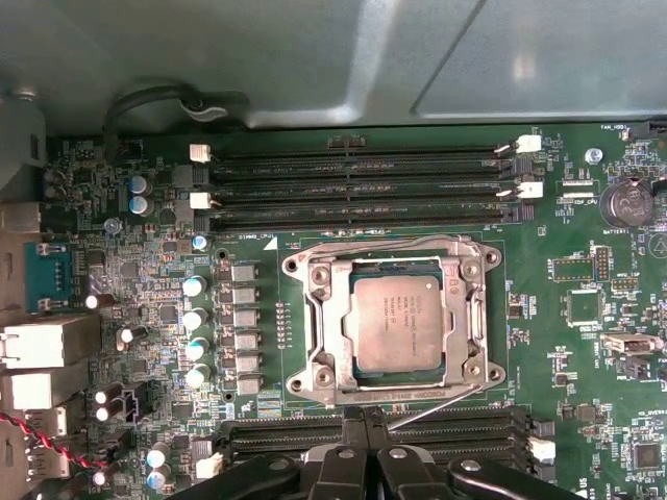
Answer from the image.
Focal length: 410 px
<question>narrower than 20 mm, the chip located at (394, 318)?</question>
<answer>no</answer>
